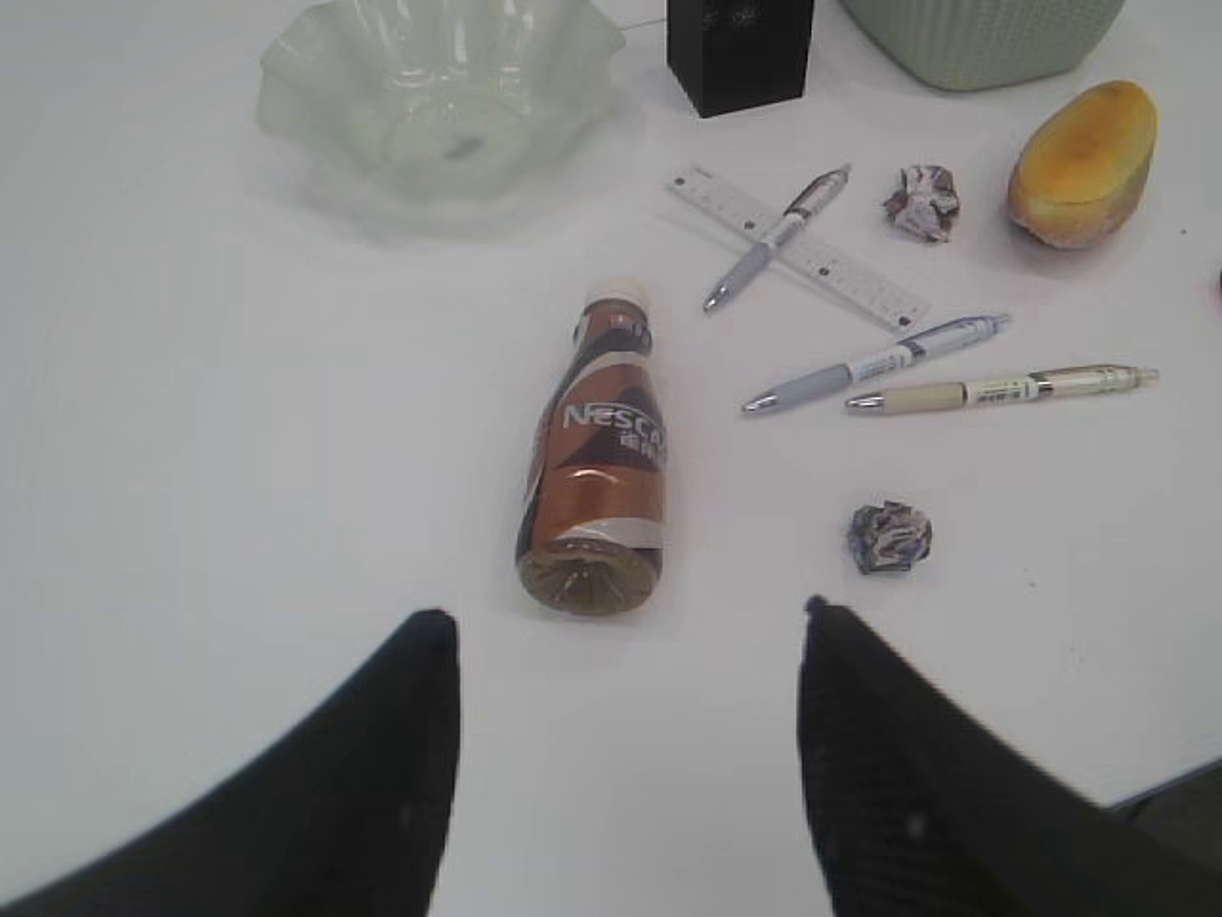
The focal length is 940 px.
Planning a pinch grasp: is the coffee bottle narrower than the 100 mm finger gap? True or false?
true
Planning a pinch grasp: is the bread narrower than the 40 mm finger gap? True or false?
false
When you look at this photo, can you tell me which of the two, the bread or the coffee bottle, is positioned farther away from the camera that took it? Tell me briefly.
The more distant is the bread.
